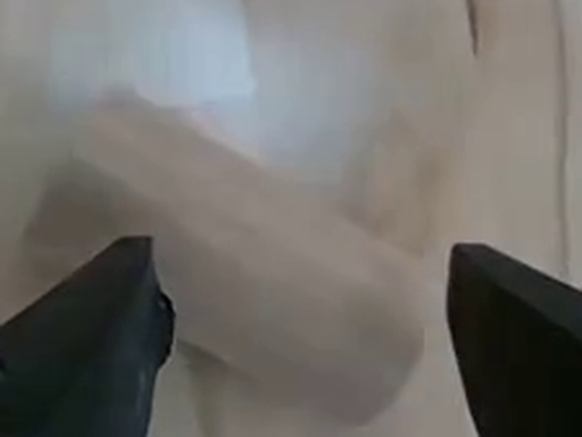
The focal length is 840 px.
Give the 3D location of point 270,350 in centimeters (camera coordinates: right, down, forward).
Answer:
(-0.4, 2.2, 14.9)

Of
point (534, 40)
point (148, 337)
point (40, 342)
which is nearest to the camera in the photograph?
point (40, 342)

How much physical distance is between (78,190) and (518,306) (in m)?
0.085

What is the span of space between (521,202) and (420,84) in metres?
0.030

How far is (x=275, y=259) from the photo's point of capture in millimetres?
146

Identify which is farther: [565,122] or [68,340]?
[565,122]

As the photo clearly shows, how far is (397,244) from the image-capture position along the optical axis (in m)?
0.162

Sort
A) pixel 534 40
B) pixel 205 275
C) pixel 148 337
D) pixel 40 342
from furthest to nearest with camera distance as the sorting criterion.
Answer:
1. pixel 534 40
2. pixel 205 275
3. pixel 148 337
4. pixel 40 342

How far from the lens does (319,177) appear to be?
0.159m

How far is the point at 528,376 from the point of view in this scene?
8.8 centimetres

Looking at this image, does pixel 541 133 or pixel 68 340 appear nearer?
pixel 68 340

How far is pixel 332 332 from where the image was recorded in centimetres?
14.8

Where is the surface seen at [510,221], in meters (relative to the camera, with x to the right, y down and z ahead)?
(0.042, 0.000, 0.167)

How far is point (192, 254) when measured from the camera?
0.473 feet

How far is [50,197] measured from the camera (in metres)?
0.148

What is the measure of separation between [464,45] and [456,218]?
1.33 inches

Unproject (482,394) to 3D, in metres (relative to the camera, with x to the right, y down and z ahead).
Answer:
(0.021, 0.020, 0.100)

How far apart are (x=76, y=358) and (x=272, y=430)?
0.294 ft

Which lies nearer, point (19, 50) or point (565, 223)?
point (19, 50)

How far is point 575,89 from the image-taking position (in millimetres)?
170

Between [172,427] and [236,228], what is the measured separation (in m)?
0.038

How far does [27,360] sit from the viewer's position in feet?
0.235
